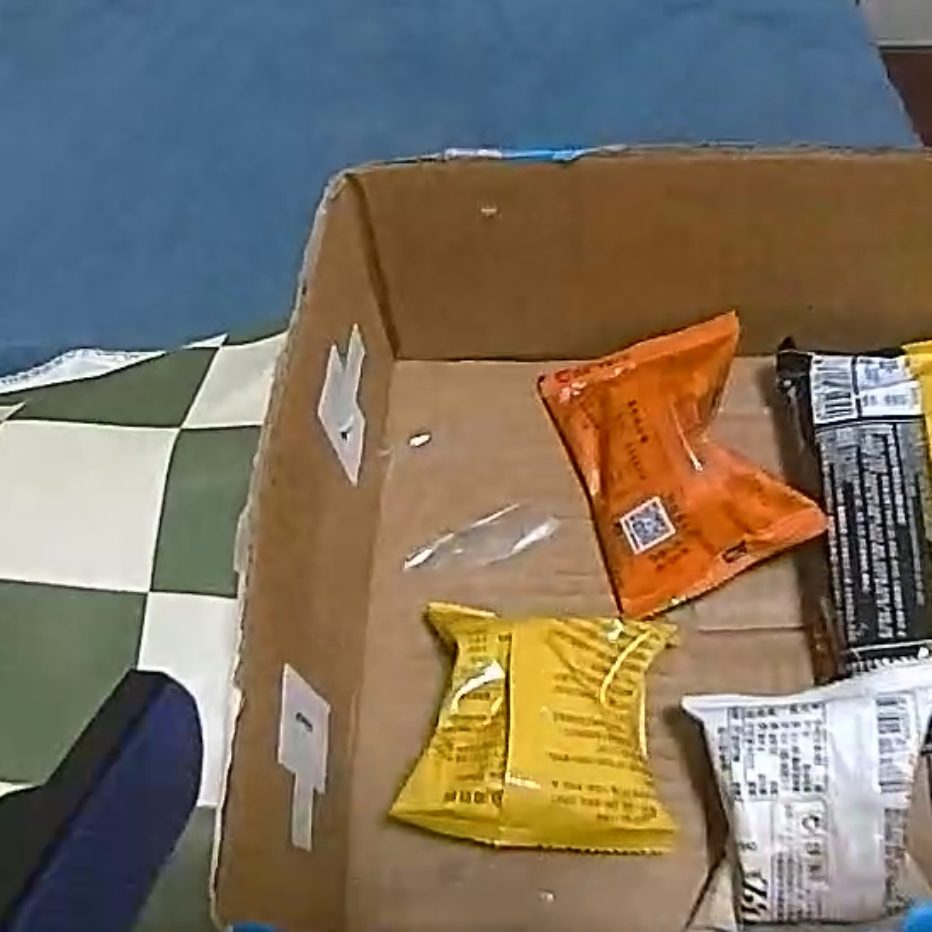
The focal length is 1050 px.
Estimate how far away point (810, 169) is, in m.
0.357
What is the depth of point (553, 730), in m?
0.312
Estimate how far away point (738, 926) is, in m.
0.290
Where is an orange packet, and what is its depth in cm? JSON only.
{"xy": [684, 512], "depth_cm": 36.2}
